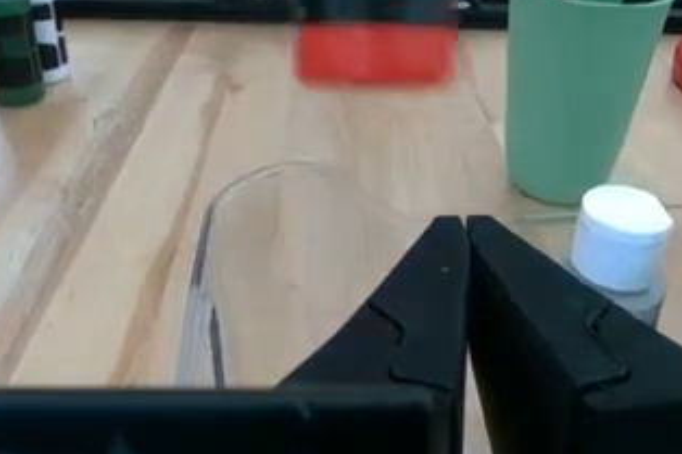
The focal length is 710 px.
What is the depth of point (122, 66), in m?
0.550
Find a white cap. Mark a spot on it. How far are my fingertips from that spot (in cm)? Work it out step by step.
Where the fingertips would meet: pixel (460, 242), depth ≈ 10.9 cm
White cap: pixel (622, 218), depth ≈ 20.0 cm
Ahead = object depth − fingertip depth = 20.0 − 10.9 = 9.1 cm
Right of the fingertips ≈ 5.5 cm
Down from the fingertips ≈ 0.9 cm
Distance = √(ahead² + right² + down²) = √(9.1² + 5.5² + 0.9²) = 10.7 cm
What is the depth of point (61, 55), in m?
0.515
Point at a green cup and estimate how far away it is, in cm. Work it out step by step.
Location: (585, 40)
Opposite edges: (509, 61), (637, 101)
Apparent size = √((637 − 509)² + (101 − 61)²) = 134 px
Physical size ≈ 7.0 cm
Distance from the camera = focal length × physical size / apparent size = 710 × 7.0 / 134 = 37.1 cm
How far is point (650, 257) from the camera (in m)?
0.199
